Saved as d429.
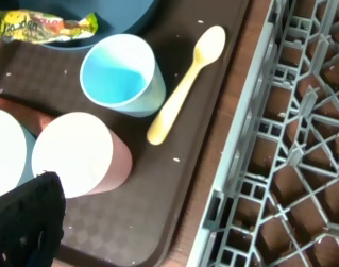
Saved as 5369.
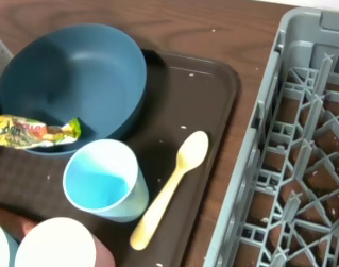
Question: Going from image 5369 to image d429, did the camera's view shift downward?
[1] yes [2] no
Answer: 1

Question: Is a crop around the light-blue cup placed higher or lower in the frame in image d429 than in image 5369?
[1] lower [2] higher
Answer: 2

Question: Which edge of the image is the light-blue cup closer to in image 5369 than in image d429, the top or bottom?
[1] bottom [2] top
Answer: 1

